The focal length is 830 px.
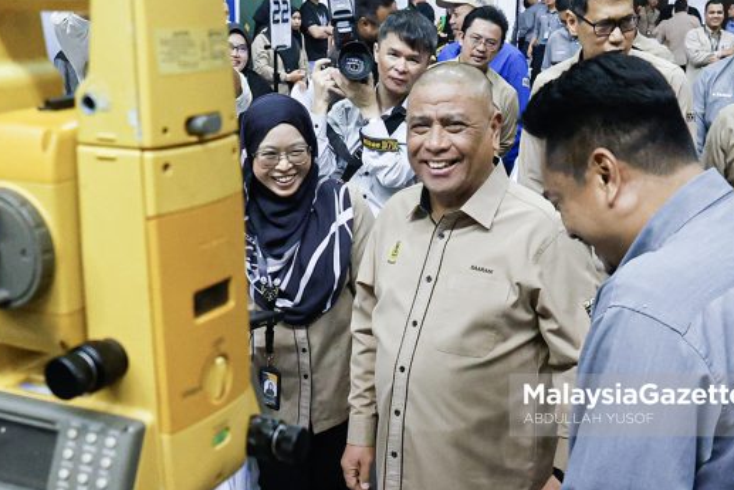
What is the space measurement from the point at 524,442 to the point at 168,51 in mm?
1311

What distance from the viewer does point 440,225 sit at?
6.30 feet

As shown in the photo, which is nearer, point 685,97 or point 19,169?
point 19,169

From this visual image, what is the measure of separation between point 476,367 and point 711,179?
0.75 metres

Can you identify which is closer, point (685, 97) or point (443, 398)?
point (443, 398)

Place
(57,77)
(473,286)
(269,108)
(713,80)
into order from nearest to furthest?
1. (57,77)
2. (473,286)
3. (269,108)
4. (713,80)

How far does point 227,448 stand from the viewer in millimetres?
998

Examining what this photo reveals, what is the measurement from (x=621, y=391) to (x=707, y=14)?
7.79 meters

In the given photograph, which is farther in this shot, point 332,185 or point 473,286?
point 332,185

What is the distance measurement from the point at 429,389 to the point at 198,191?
1.05m

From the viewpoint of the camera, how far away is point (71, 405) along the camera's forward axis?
0.92m

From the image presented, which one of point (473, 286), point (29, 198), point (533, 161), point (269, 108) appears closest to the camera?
point (29, 198)

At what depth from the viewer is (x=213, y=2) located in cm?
94

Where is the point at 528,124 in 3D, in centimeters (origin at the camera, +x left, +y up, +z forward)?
(-26, 19, 133)

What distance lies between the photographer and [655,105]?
1.22 meters

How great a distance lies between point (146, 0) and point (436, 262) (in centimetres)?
113

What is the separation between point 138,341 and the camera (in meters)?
0.89

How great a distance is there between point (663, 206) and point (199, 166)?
2.21ft

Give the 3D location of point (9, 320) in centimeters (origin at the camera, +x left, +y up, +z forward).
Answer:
(40, -8, 93)

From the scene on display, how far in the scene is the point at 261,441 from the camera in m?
1.02

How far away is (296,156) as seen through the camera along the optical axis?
2.21m

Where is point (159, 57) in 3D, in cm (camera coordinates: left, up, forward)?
(21, 19, 86)

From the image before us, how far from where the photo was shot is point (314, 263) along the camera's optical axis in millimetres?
2165
